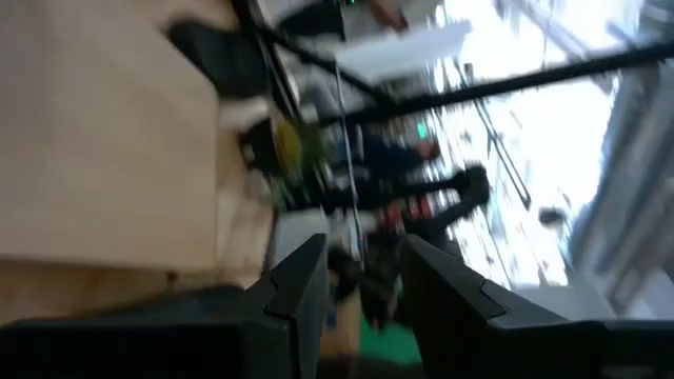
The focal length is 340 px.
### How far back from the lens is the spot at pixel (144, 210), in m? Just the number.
0.244

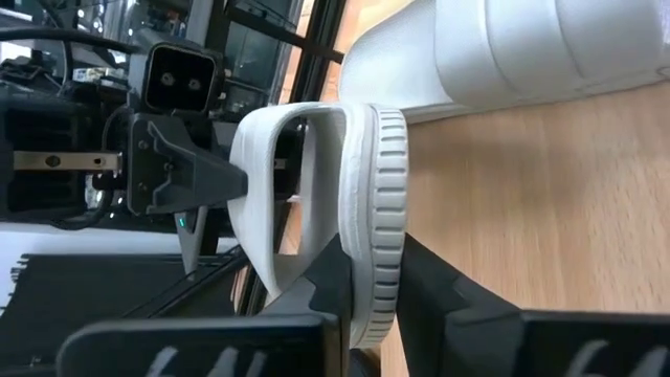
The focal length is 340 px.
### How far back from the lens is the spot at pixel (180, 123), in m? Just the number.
0.183

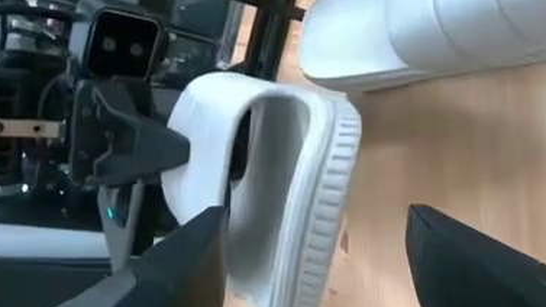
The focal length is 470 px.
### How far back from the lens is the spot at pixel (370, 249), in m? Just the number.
0.287

